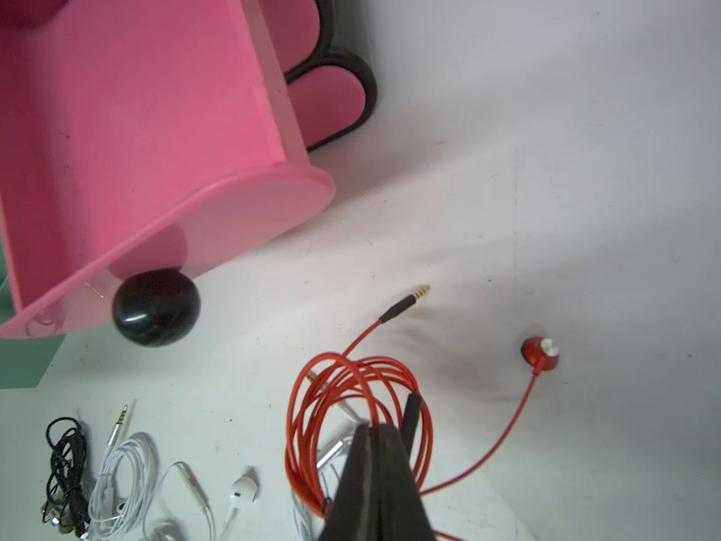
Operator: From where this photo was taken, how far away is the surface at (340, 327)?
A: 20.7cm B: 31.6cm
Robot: A: 20.7cm
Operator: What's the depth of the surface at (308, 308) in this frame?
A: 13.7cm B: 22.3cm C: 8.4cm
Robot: B: 22.3cm
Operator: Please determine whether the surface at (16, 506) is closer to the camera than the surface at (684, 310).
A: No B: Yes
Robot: A: No
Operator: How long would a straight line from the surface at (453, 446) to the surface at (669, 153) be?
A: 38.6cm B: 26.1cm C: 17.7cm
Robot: C: 17.7cm
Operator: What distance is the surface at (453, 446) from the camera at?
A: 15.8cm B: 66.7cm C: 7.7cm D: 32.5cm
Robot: A: 15.8cm
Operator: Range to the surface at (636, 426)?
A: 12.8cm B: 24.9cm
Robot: A: 12.8cm
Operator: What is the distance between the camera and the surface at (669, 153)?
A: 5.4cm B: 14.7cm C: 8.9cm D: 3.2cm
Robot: B: 14.7cm
